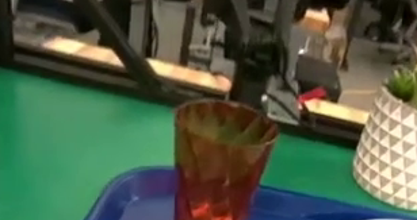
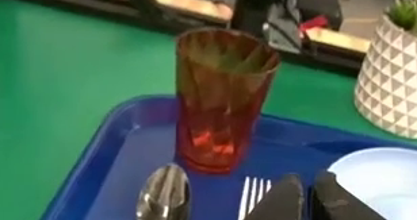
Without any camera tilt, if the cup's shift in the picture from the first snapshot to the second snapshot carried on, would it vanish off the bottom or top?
top
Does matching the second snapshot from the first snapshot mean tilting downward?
yes
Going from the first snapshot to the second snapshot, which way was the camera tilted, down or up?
down
